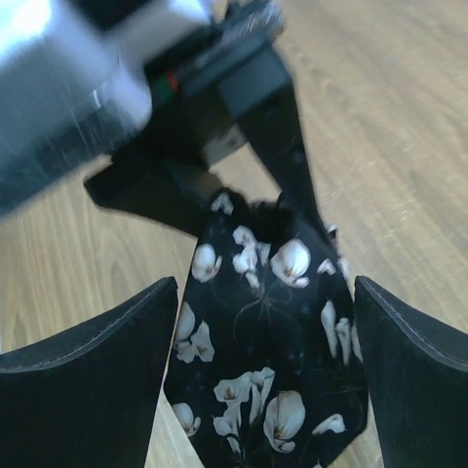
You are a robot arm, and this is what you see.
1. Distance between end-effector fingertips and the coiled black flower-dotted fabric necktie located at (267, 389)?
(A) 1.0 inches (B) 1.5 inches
B
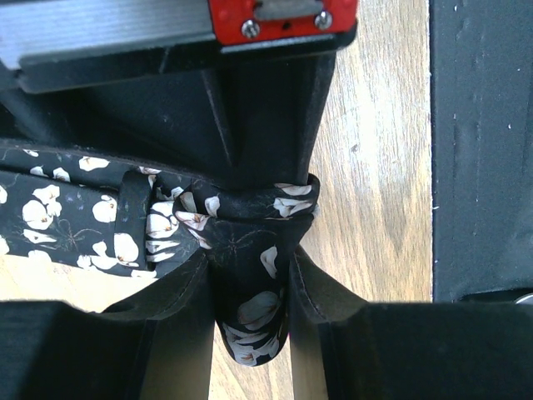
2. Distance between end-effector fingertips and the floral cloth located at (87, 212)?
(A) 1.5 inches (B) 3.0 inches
B
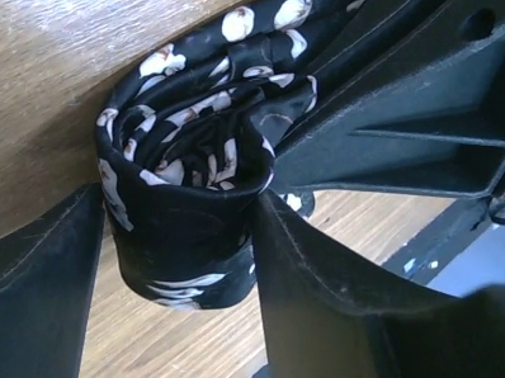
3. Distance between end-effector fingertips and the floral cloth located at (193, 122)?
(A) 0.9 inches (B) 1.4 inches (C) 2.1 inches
A
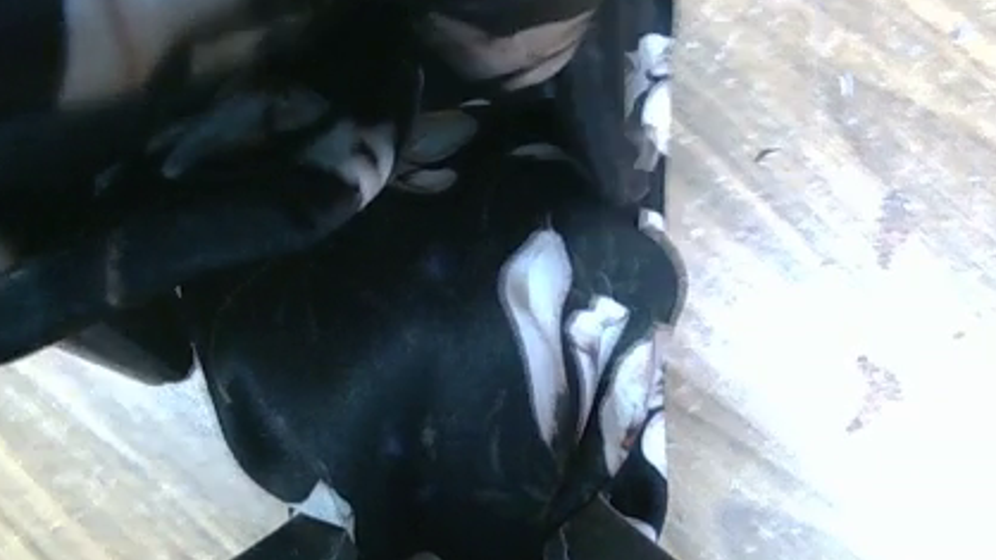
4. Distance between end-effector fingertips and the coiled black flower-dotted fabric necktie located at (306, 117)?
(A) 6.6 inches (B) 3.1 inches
B
